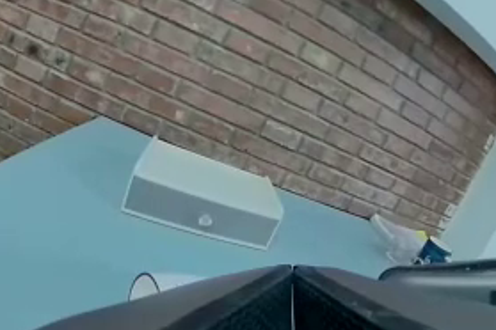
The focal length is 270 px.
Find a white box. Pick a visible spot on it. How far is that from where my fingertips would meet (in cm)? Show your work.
Where the fingertips would meet: at (303, 262), depth ≈ 11.0 cm
White box: at (176, 187), depth ≈ 36.3 cm
Forward = object depth - fingertip depth = 36.3 - 11.0 = 25.3 cm
Right of the fingertips ≈ -16.2 cm
Down from the fingertips ≈ 1.4 cm
Total distance = √(forward² + right² + down²) = √(25.3² + (-16.2)² + 1.4²) = 30.1 cm
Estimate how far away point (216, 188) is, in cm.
41.1
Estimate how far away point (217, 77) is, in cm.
65.2
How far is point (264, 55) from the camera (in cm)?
66.1
